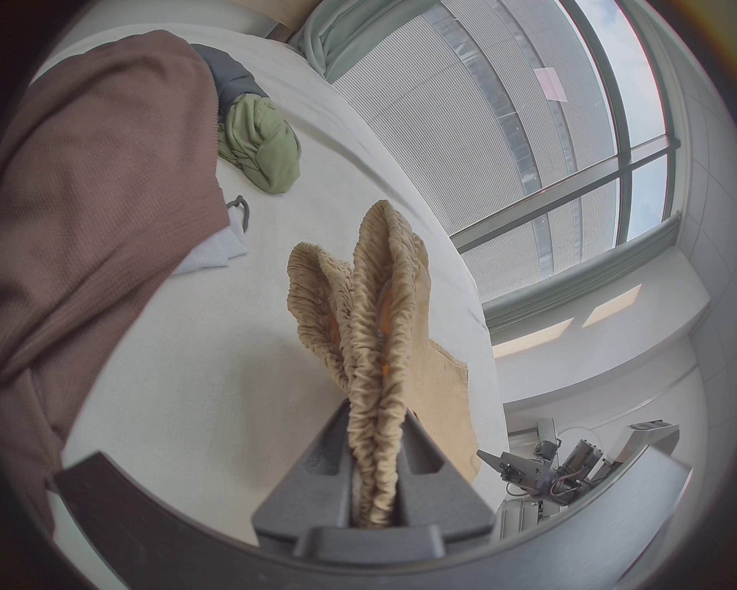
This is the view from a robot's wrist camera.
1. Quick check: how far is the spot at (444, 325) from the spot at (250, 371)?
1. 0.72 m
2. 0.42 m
2
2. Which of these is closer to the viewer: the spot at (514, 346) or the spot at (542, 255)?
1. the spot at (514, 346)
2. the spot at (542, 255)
2
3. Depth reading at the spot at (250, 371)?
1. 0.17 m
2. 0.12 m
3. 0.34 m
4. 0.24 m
2
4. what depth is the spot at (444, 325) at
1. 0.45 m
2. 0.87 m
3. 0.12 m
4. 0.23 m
1
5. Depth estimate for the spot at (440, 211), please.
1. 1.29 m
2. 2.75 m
1
